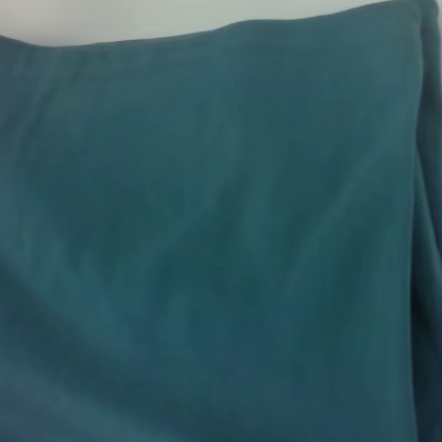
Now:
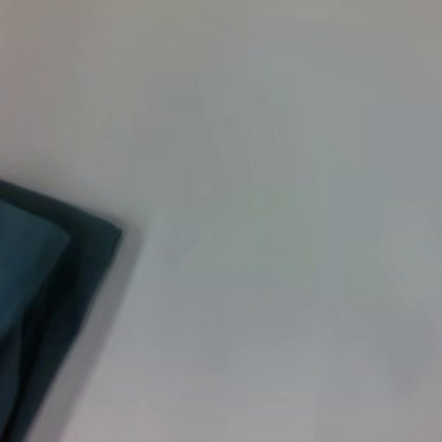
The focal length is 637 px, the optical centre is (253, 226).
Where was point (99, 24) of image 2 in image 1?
out of view
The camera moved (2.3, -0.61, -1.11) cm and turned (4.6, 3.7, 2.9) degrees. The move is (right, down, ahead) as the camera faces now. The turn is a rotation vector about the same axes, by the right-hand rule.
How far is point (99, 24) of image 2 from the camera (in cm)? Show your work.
Same point in image 1: out of view, so can't triangulate
Depth by eye: about 35.2 cm
